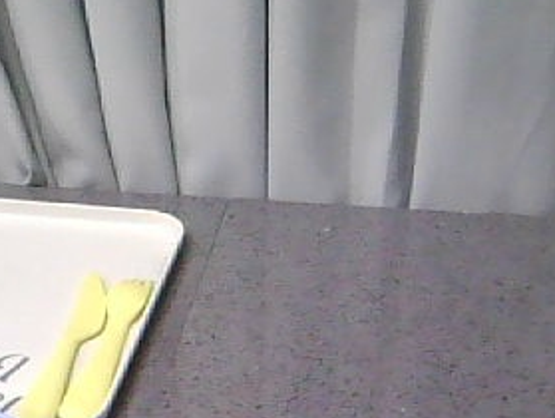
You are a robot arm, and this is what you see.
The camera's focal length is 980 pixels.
- Which is at less depth: the surface at (225,327) or the surface at (142,38)?
= surface at (225,327)
- Quick one: depth of the surface at (124,375), in mm? Just the number.
= 541
- quick q: the surface at (422,138) under 1100 mm from the cam?
= yes
